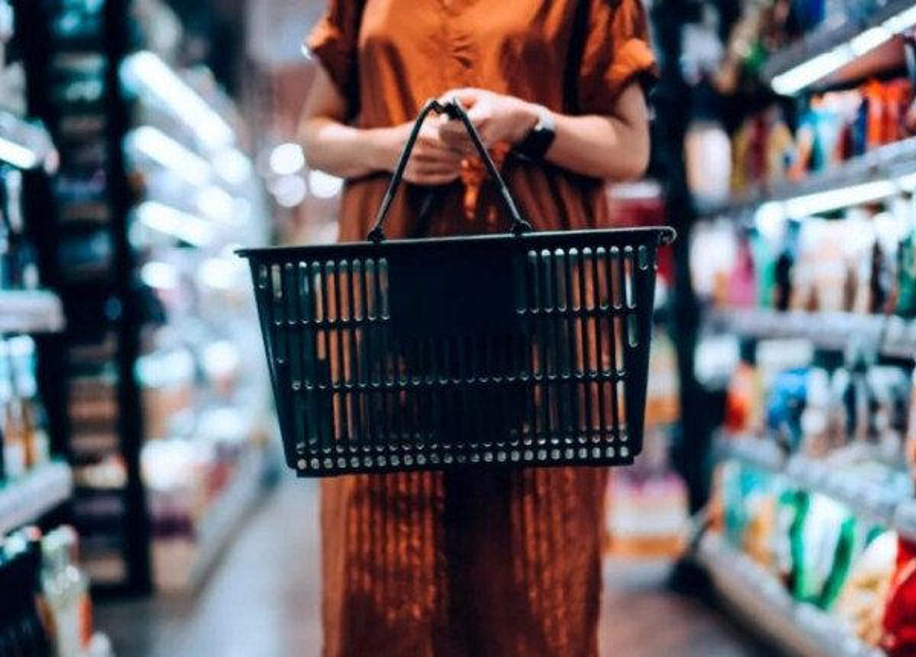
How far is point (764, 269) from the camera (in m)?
3.926
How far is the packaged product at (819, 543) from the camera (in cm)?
330.5
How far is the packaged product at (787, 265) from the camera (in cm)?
377.5
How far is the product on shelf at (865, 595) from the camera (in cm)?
285.7
